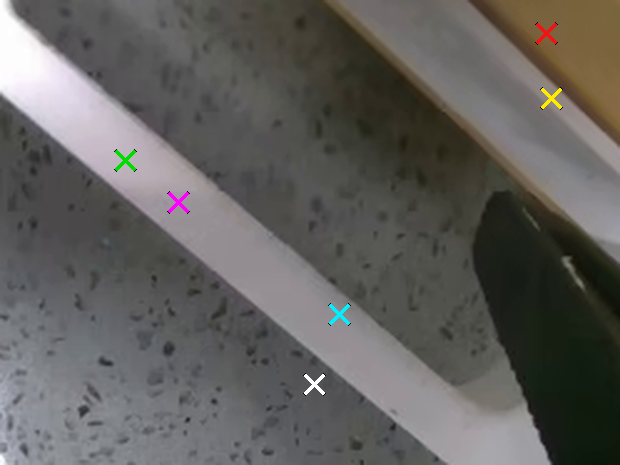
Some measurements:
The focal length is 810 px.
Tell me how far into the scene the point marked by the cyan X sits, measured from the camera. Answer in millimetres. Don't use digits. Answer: one hundred forty-three millimetres
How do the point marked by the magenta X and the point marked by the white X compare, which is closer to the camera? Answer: the point marked by the magenta X
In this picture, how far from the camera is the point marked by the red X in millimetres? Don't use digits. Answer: one hundred twenty-seven millimetres
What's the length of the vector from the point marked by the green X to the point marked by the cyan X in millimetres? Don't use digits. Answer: forty-five millimetres
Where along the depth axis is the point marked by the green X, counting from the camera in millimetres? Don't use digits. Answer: one hundred twenty-eight millimetres
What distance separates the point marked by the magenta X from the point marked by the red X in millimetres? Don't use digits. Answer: fifty-nine millimetres
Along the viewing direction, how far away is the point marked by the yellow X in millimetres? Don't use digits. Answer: one hundred thirty-six millimetres
